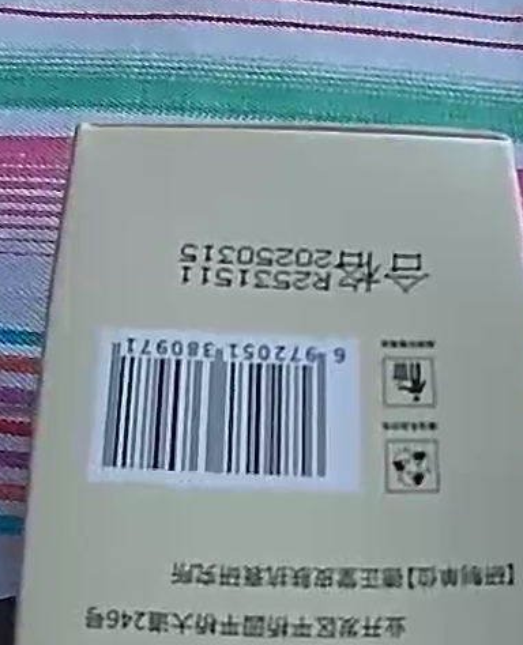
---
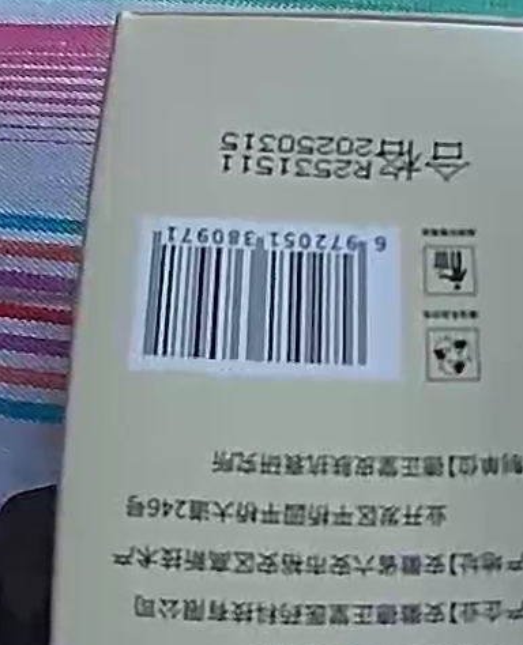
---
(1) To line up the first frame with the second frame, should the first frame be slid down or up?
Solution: Up
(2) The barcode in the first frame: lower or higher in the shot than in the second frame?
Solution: Lower
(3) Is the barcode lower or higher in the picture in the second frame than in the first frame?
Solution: Higher
